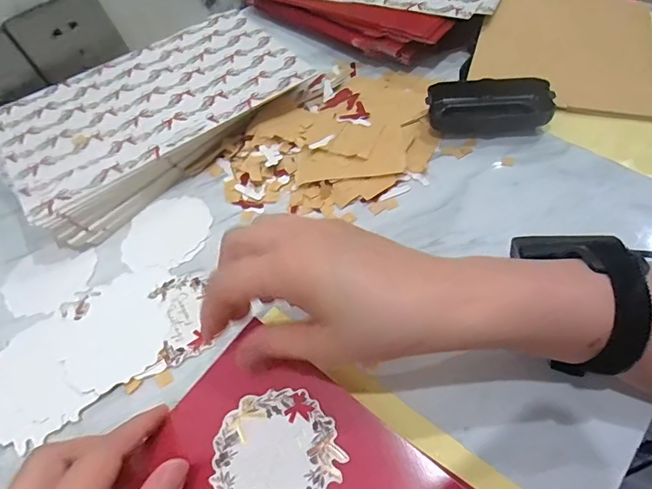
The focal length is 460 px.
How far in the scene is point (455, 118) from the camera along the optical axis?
40.9 centimetres

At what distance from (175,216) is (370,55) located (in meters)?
0.25

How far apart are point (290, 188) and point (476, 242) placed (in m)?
0.17

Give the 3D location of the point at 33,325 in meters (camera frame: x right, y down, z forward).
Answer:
(-0.207, 0.057, 0.377)

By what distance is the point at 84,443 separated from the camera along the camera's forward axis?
274 millimetres

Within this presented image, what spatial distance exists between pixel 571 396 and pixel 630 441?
0.125 feet

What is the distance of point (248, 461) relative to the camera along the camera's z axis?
27.4 centimetres

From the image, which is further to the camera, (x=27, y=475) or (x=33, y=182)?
(x=33, y=182)

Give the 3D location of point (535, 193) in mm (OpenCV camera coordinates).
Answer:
(172, -41, 354)

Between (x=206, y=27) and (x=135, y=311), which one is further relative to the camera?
(x=206, y=27)

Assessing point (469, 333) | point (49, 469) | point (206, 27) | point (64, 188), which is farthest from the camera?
point (206, 27)

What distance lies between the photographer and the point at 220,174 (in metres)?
0.43

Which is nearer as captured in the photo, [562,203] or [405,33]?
[562,203]

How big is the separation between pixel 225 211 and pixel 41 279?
146 mm

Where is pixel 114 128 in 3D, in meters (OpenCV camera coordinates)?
(-0.181, -0.104, 0.439)

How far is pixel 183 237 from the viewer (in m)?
0.40

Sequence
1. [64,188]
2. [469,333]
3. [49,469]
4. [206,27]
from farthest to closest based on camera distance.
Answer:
[206,27]
[64,188]
[49,469]
[469,333]

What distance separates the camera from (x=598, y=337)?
0.707 ft

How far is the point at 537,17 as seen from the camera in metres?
0.59

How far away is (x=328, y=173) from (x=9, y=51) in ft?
1.07

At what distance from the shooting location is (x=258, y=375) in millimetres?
294

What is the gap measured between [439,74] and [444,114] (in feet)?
0.23

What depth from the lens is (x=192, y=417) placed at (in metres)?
0.29
